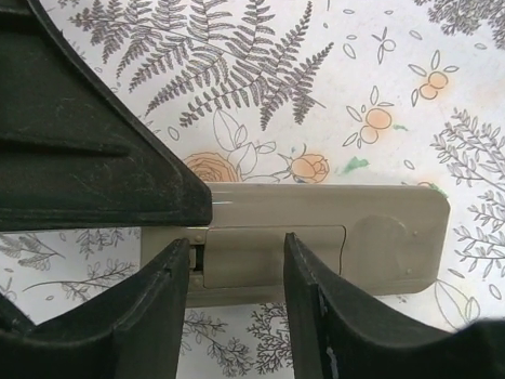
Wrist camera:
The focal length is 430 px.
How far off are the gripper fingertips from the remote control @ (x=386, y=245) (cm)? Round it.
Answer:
7 centimetres.
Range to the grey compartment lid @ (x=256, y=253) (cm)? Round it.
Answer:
16 centimetres.
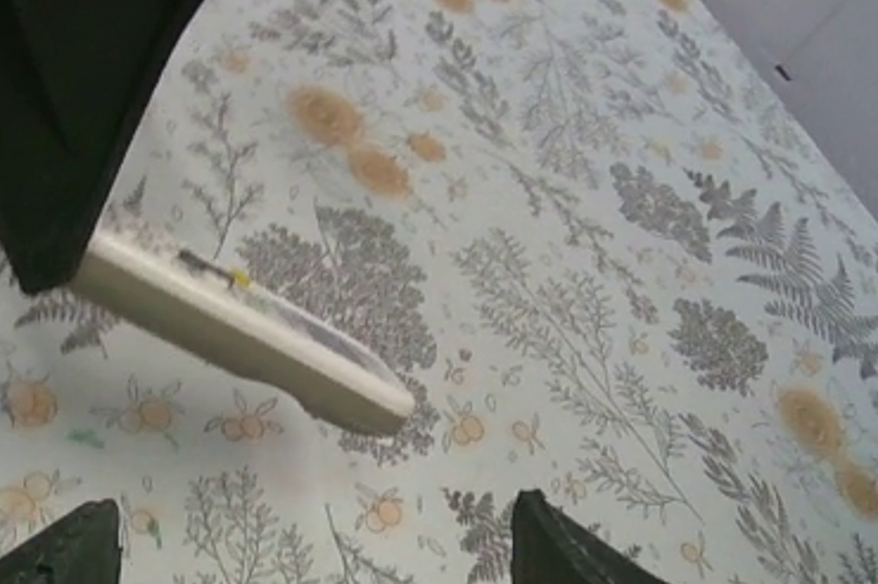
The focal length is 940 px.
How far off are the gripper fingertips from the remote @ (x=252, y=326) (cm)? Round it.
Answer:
11 centimetres.
